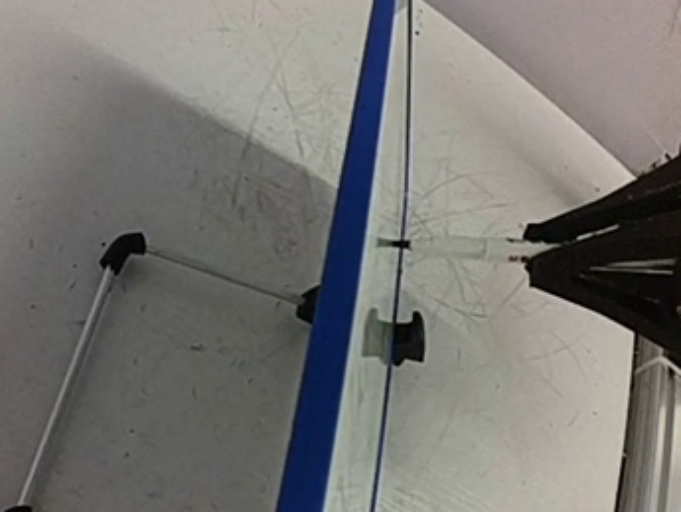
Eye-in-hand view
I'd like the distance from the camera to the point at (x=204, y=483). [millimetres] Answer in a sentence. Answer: The point at (x=204, y=483) lies at roughly 276 millimetres from the camera.
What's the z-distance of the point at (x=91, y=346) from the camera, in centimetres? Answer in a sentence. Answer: From the viewpoint of this photo, the point at (x=91, y=346) is 28.5 centimetres away.
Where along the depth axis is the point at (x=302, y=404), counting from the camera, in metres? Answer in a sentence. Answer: The point at (x=302, y=404) sits 0.088 metres from the camera.
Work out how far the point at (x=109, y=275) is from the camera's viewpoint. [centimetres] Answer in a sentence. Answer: From the viewpoint of this photo, the point at (x=109, y=275) is 30.9 centimetres away.
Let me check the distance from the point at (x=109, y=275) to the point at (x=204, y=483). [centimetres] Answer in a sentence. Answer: distance from the point at (x=109, y=275) to the point at (x=204, y=483) is roughly 10.9 centimetres
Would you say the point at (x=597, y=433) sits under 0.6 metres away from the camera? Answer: yes
